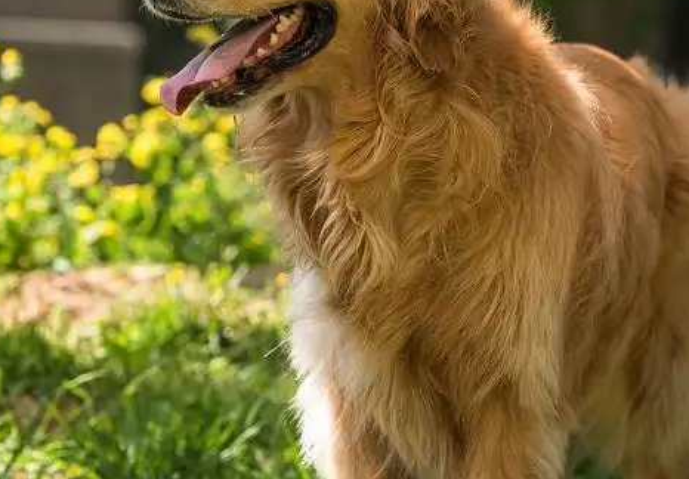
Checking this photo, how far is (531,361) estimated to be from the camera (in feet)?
24.3

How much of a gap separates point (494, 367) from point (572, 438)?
218 cm

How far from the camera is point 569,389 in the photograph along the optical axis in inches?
328

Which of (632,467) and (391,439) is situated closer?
(391,439)

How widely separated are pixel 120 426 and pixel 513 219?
299cm

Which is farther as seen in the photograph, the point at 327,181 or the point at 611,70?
the point at 611,70

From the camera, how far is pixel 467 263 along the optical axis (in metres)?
7.32

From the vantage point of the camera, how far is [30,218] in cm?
1448

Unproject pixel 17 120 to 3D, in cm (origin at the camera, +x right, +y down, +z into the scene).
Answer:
(-154, -56, 1526)

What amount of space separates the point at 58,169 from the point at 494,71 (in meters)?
7.58

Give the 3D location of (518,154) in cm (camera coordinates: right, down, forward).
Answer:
(40, -19, 740)

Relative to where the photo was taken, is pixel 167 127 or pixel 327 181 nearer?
pixel 327 181

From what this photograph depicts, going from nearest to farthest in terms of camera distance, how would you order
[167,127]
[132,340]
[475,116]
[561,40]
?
[475,116] < [561,40] < [132,340] < [167,127]

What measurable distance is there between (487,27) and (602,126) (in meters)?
0.87

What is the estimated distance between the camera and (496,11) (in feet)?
25.2

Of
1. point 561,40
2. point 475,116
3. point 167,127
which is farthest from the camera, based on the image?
point 167,127

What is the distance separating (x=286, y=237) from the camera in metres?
7.71

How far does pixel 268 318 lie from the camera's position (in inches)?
498

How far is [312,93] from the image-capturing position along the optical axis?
24.5 feet

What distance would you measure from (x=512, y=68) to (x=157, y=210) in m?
7.73

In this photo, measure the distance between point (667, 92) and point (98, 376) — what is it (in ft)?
7.42

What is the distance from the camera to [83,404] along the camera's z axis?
1083cm

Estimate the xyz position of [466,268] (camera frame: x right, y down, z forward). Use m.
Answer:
(0.27, 0.06, 7.32)
